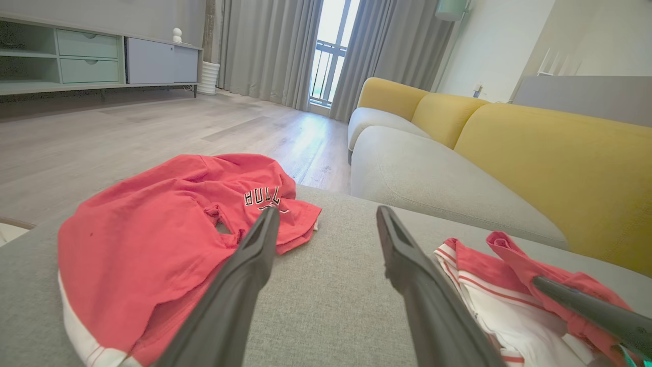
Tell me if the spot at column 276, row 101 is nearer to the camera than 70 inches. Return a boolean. false
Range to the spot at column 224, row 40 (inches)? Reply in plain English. From the lens, the spot at column 224, row 40 is about 128.3 inches away.
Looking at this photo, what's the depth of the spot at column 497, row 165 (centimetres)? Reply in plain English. The camera is separated from the spot at column 497, row 165 by 112.2 centimetres.
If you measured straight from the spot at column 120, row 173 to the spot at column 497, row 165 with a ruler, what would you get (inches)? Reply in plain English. distance from the spot at column 120, row 173 to the spot at column 497, row 165 is roughly 64.6 inches
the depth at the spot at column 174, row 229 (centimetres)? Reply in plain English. The spot at column 174, row 229 appears at a camera distance of 23.6 centimetres.
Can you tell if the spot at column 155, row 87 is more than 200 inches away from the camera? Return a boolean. false
